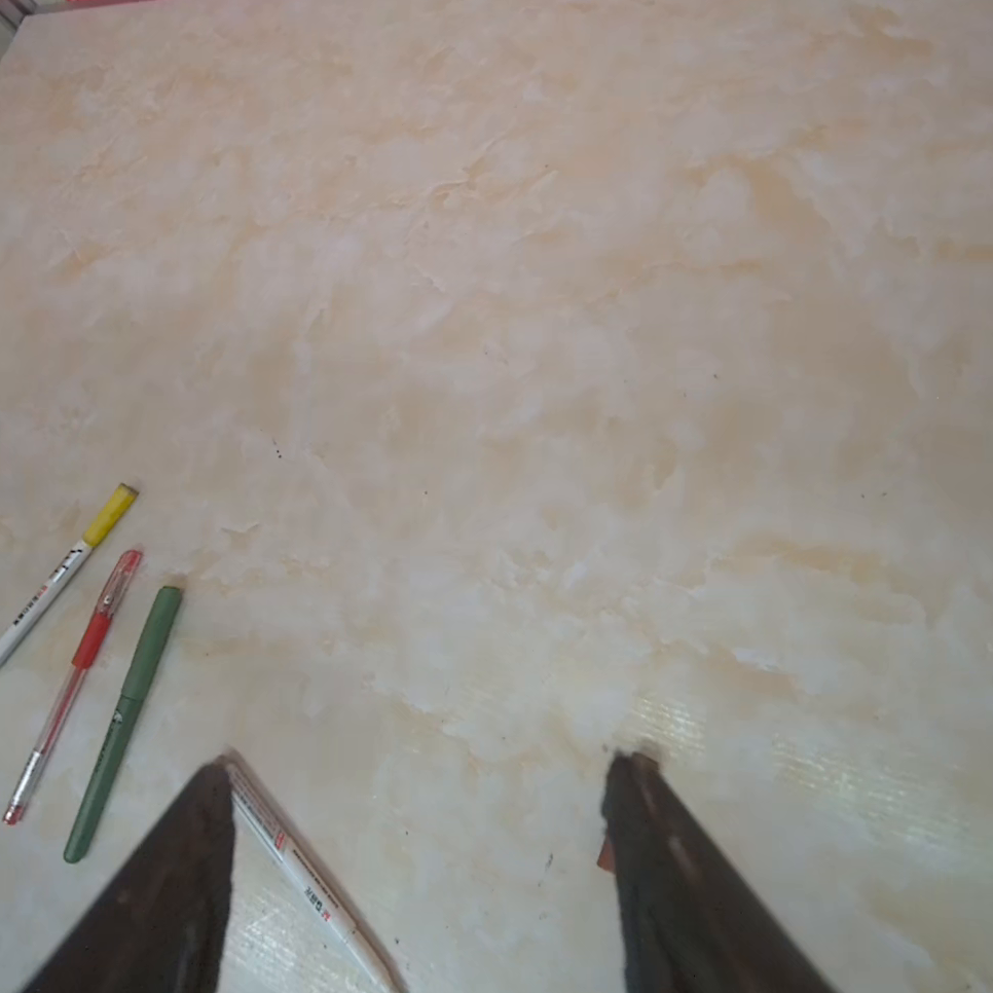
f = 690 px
<question>If you guide a person sharing the camera's view toward the red pen seen at (125, 567) by clock directions, with 12 straight ahead, is it closer to 9 o'clock or 3 o'clock?
A. 9 o'clock
B. 3 o'clock</question>
<answer>A. 9 o'clock</answer>
<question>If this photo were flipped horizontally, would the white pen seen at (125, 494) appear on the left or right side of the gripper?
A. left
B. right</question>
<answer>B. right</answer>
